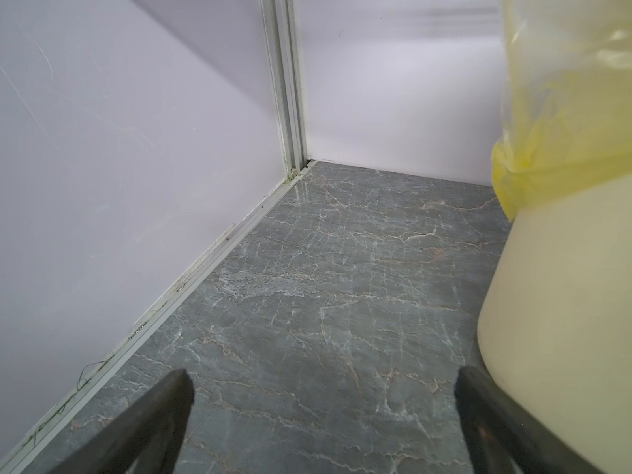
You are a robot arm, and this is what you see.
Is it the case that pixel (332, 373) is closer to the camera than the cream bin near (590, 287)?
no
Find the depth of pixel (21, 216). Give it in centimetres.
approximately 20.7cm
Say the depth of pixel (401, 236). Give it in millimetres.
approximately 316mm
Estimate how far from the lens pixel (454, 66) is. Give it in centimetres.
approximately 34.4cm
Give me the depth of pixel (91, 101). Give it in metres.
approximately 0.231m
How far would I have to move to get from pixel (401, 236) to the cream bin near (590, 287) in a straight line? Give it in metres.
approximately 0.205m
